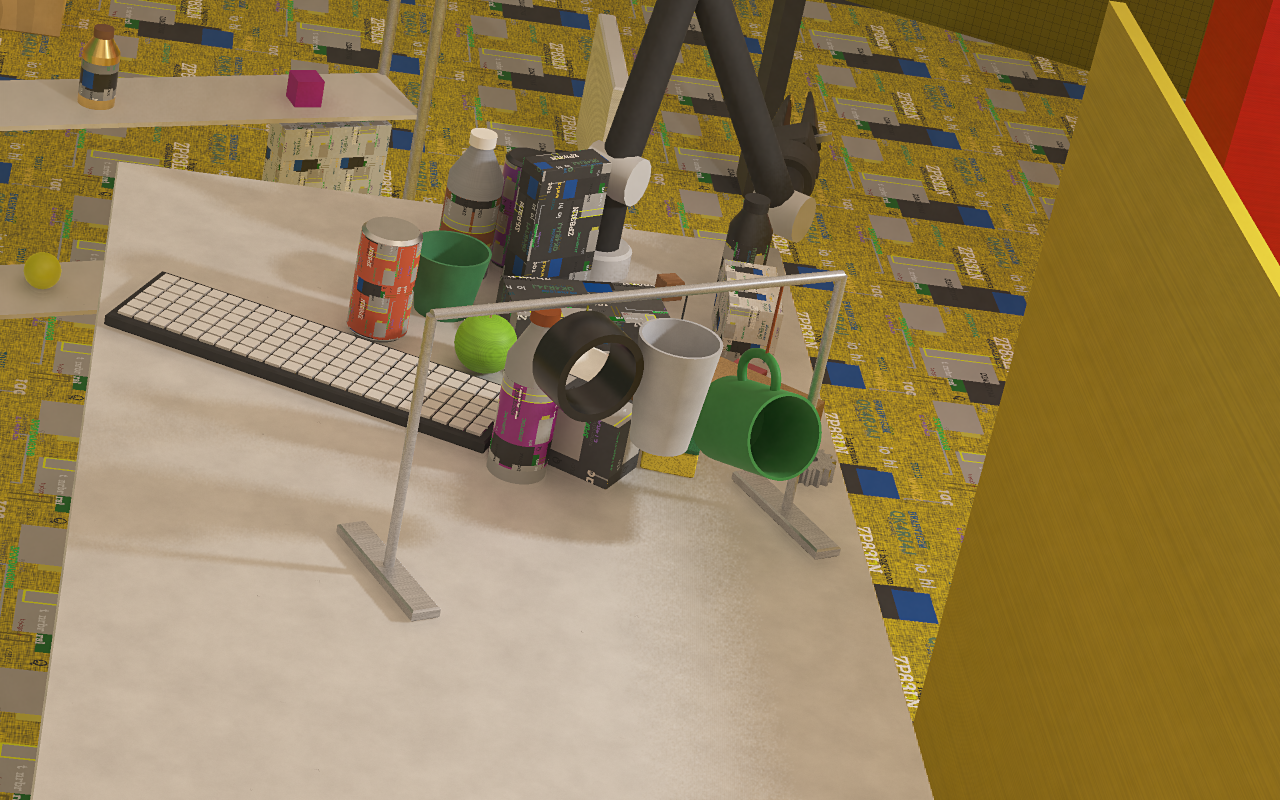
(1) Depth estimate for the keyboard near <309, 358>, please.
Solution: About 3.34 m
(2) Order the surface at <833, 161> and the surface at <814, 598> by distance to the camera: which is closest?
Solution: The surface at <814, 598>
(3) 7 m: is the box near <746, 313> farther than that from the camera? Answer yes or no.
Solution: No
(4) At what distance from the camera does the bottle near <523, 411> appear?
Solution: About 3.18 m
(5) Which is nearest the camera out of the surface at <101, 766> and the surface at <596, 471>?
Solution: The surface at <101, 766>
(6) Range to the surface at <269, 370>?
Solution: About 3.31 m
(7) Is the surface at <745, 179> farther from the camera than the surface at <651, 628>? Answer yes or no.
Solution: Yes
